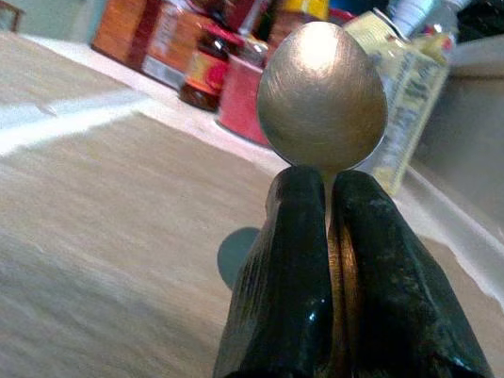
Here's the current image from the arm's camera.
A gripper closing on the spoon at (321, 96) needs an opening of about 4.6 centimeters.
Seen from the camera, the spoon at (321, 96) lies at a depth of 12.3 centimeters.
